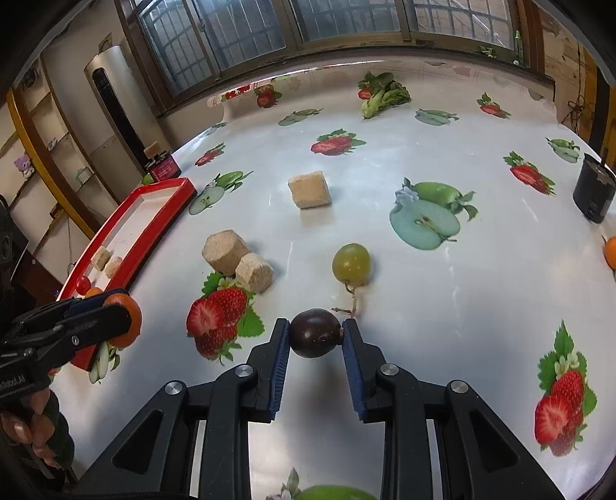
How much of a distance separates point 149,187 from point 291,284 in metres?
0.366

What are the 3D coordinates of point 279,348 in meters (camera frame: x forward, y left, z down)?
(0.098, 0.015, 0.036)

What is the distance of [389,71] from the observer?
358 mm

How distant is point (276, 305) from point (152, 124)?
6.952 feet

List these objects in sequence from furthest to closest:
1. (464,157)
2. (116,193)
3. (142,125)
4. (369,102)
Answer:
(116,193), (142,125), (369,102), (464,157)

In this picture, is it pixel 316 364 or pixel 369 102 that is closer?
pixel 316 364

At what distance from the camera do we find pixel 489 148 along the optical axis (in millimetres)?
225

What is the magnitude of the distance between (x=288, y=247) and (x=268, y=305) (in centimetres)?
5.3

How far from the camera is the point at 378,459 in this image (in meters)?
0.091

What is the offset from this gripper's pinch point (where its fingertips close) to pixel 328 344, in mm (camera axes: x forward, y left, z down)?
(-17, -6, 3)

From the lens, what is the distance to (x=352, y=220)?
19.6 cm

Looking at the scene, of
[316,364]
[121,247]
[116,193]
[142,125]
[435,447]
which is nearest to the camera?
[435,447]

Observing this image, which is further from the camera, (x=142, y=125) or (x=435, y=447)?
(x=142, y=125)

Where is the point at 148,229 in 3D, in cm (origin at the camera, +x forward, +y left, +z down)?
(23.8, 20.4, -4.4)

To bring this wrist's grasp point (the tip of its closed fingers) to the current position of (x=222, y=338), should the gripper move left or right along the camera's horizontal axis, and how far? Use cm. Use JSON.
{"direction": "left", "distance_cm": 6.8}

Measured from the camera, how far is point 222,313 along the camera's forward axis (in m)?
0.172

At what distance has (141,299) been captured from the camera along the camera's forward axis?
0.206m

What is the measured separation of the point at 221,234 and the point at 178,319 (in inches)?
3.29

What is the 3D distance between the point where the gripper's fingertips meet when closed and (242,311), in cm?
6.7

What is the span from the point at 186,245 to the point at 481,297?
11.07 inches

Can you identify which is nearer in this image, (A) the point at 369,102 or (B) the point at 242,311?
(B) the point at 242,311

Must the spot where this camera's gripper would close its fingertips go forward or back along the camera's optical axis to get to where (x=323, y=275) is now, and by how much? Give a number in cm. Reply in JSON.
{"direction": "forward", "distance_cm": 4.2}

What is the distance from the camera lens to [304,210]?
218 mm

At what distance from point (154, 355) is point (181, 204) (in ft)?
0.672

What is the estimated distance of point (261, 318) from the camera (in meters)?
0.161

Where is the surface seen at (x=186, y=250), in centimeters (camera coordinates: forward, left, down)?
(23.2, 13.9, -1.5)

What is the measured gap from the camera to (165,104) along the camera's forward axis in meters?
1.398
